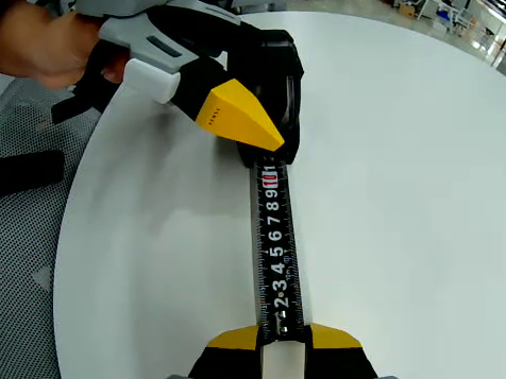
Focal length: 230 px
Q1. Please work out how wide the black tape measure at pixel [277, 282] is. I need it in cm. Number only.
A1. 2.1

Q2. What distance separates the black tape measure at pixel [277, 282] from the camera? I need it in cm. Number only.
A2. 11.6

